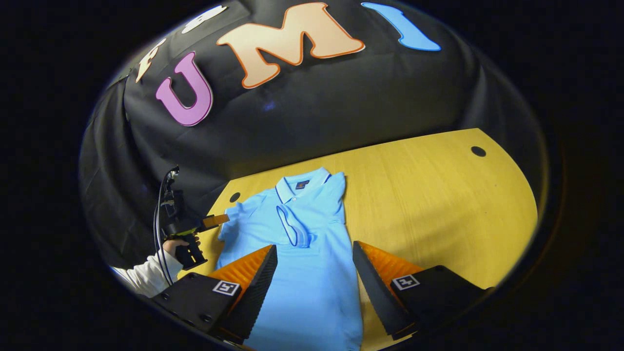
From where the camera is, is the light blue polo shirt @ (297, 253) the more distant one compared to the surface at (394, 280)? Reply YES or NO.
YES
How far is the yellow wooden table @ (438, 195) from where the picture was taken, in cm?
23.5 centimetres
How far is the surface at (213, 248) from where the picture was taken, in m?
0.353 metres
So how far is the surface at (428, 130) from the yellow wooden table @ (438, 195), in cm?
29.4 centimetres
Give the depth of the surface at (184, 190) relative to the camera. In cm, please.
61.1 centimetres
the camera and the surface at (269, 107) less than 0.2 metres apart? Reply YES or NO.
NO
